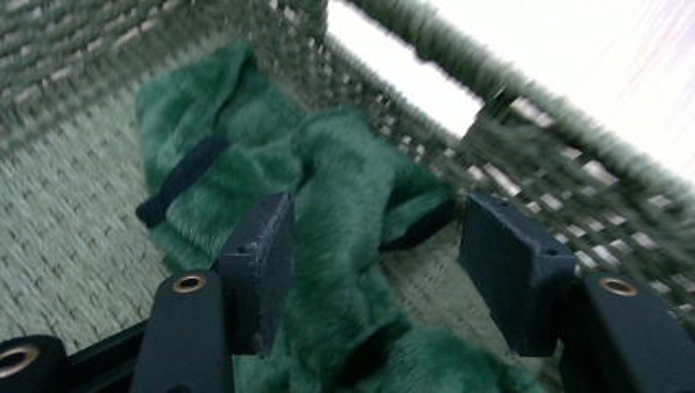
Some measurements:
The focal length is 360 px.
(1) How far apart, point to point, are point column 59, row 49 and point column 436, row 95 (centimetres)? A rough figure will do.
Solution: 25
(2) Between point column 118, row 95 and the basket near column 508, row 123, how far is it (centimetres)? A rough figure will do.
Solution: 24
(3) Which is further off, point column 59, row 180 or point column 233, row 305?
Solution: point column 59, row 180
